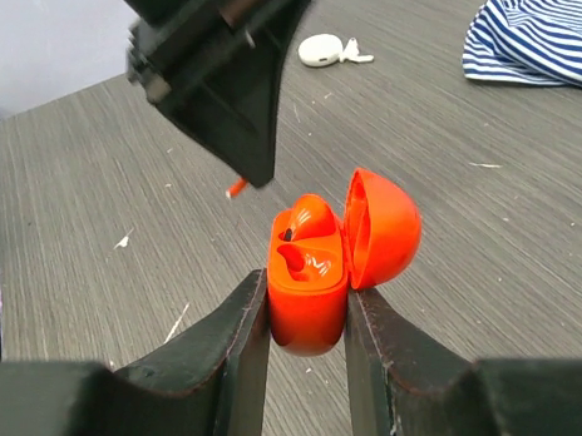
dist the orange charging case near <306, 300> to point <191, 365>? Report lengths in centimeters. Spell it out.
Four centimetres

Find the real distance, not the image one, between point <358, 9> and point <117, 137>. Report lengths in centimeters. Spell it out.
Thirty-five centimetres

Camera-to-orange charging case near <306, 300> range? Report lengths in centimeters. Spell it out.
Twelve centimetres

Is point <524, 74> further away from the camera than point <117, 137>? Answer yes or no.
No

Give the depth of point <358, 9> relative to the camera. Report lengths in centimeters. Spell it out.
Sixty-four centimetres

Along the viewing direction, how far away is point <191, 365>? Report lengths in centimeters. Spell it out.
Eight centimetres

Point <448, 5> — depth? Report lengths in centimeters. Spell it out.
Sixty centimetres

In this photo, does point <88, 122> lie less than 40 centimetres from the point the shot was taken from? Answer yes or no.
No

